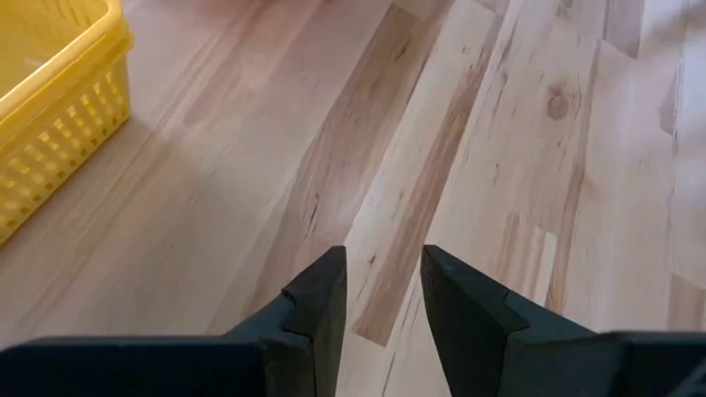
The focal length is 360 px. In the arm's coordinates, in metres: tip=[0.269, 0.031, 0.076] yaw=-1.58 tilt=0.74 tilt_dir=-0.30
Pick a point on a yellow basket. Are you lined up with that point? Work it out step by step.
Yellow basket: at (40, 138)
Spot straight below the gripper: (333, 294)
Gap right in the image ≈ -0.127 m
Gap up in the image ≈ 0.052 m
Image right, in the arm's axes = (cos(yaw), sin(yaw)) = (cos(-1.58), sin(-1.58)) = (-0.009, -1.000)
Image up, in the arm's axes = (-sin(yaw), cos(yaw)) = (1.000, -0.009)
Move = gap right × image right + gap up × image up = -0.127 × (-0.009, -1.000) + 0.052 × (1.000, -0.009) = (0.053, 0.127) m
Goal = tip + move = (0.269, 0.031) + (0.053, 0.127) = (0.322, 0.158) m
Length of the move = √(0.053² + 0.127²) = 0.138 m
Lined up (within 0.02 m)? 0.138 ≥ 0.02, so no
